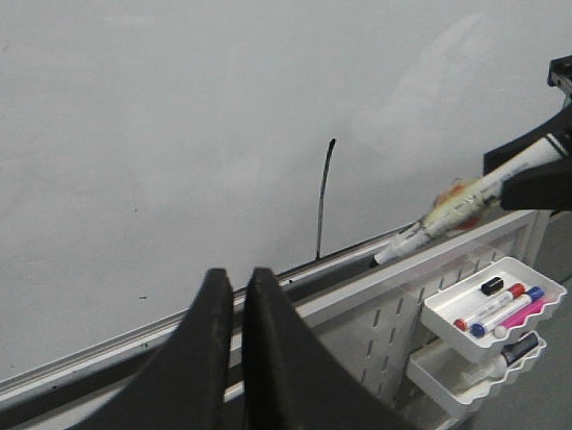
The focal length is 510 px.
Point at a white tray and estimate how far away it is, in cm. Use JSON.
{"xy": [452, 304], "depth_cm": 63.7}
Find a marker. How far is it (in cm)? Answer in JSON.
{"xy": [552, 148], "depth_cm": 28.2}
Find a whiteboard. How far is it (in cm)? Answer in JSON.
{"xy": [129, 99], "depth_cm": 29.2}
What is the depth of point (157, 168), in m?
0.32
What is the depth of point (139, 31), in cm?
28.2
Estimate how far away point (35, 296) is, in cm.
30.0
